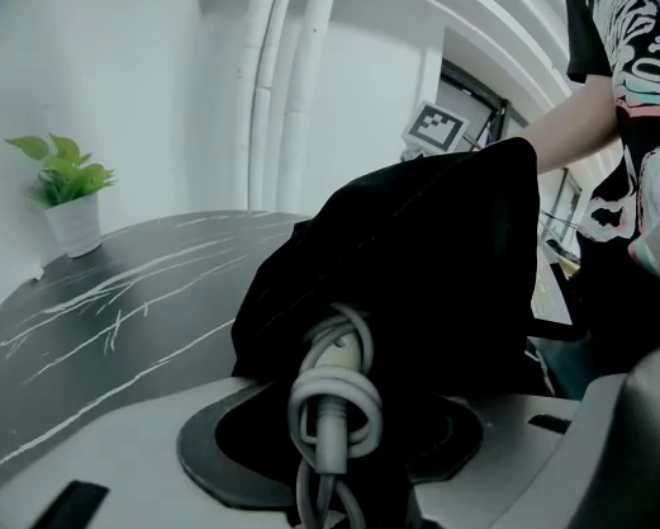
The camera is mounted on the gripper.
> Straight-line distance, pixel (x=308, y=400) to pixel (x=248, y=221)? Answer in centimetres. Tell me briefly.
roughly 41.6cm
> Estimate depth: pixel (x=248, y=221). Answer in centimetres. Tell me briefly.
Roughly 41.4cm from the viewpoint.
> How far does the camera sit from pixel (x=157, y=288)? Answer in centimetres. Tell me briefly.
The depth is 17.5cm.
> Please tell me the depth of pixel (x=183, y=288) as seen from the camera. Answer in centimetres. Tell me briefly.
18.5cm.
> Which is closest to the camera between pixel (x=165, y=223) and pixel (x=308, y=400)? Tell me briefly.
Pixel (x=308, y=400) is in front.
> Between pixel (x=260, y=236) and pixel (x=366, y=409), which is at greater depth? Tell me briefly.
Pixel (x=260, y=236) is further.
